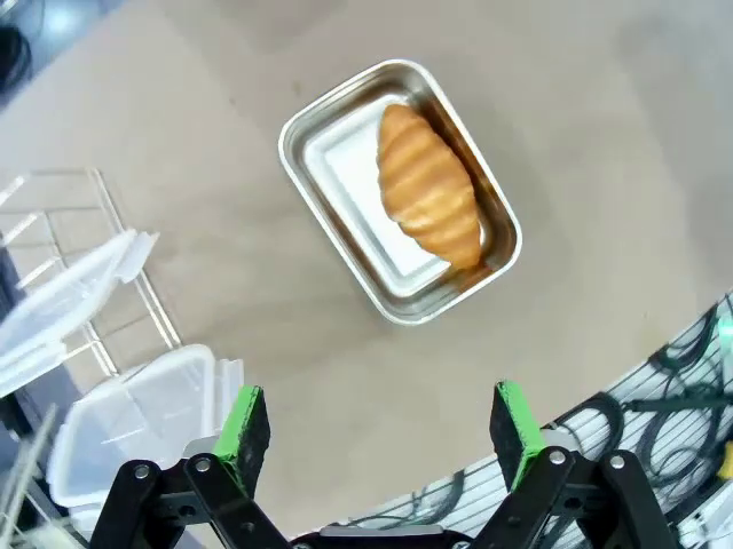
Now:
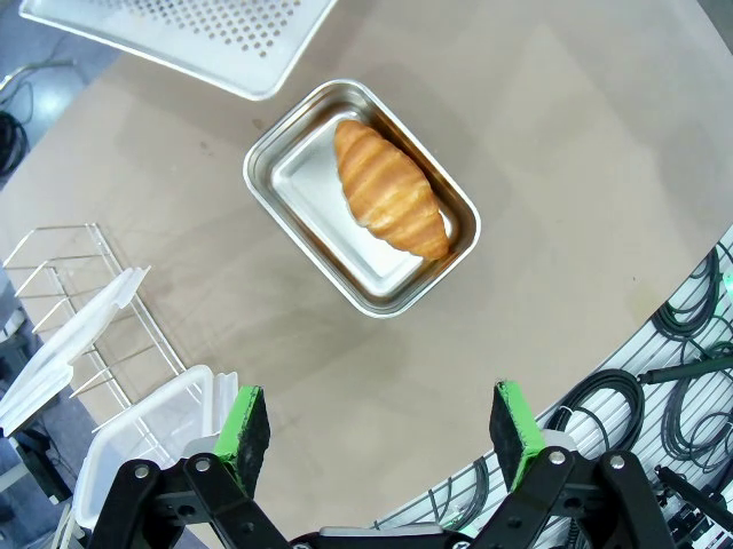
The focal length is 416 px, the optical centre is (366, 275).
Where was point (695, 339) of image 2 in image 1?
[681, 375]
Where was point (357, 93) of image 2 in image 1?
[418, 78]
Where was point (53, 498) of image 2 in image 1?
[12, 432]
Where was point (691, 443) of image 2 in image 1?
[659, 472]
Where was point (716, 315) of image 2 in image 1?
[705, 355]
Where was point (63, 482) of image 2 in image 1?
[26, 419]
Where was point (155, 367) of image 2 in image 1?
[146, 335]
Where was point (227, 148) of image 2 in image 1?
[259, 109]
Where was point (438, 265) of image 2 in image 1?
[465, 276]
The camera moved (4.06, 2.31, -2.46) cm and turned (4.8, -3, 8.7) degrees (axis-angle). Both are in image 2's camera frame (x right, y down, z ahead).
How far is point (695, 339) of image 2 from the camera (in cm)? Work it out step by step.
In image 1: (681, 375)
Lens distortion: too large to triangulate
Depth by eye ≈ 52.8 cm
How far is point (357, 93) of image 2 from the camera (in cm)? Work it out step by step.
In image 1: (418, 78)
Lens distortion: too large to triangulate
Depth by eye ≈ 32.1 cm
